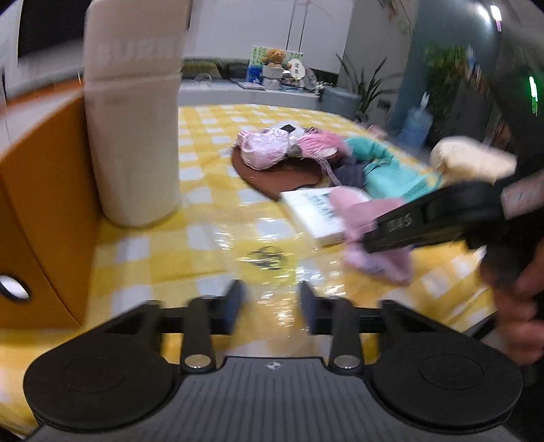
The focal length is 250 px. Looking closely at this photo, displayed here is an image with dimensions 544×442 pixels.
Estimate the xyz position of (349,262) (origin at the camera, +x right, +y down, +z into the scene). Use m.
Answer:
(0.067, 0.034, 0.223)

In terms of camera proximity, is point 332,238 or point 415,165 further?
point 415,165

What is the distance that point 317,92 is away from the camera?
5.266 ft

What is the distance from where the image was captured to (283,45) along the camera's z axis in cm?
146.9

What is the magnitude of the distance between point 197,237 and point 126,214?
6.9cm

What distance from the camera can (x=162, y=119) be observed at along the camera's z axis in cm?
16.5

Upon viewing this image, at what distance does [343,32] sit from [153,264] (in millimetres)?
2112

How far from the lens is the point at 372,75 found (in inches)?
68.89

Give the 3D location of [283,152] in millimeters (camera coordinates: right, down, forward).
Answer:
(12, -92, 316)

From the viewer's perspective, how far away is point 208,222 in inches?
9.44

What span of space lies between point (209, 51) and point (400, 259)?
5.593 ft

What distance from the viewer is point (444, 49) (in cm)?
171.7

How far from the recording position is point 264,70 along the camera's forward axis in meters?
1.468

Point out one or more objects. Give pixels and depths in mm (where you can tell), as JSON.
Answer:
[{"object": "tall cream bottle", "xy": [133, 135], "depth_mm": 160}, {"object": "pink pouch", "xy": [377, 261], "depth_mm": 209}, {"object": "yellow checked tablecloth", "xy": [211, 135], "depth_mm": 421}, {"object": "orange box", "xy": [40, 190]}]

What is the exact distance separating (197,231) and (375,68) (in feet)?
7.307

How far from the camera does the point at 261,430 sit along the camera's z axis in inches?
1.61

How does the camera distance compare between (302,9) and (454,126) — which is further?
(454,126)

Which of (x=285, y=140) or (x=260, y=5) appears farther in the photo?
(x=260, y=5)
